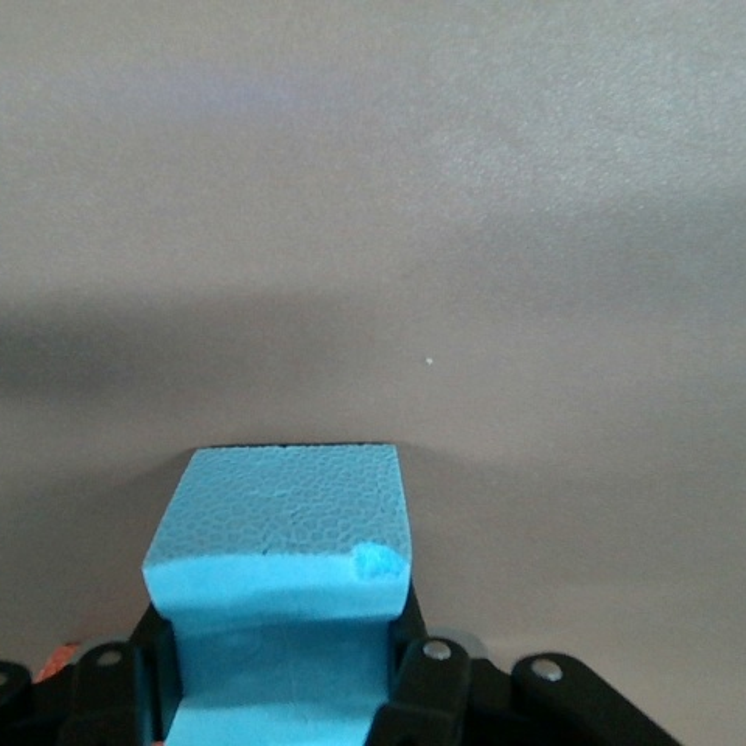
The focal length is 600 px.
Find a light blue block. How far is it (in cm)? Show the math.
Location: (278, 566)
Opposite edges: (149, 595), (406, 595)
Size in the image = 406 − 149 = 257 px
Real size ≈ 5.2 cm
Depth = focal length × real size / size in the image = 600 × 5.2 / 257 = 12.1 cm
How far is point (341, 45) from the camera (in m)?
0.159
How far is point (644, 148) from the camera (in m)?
0.162
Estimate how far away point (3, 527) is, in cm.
19.5
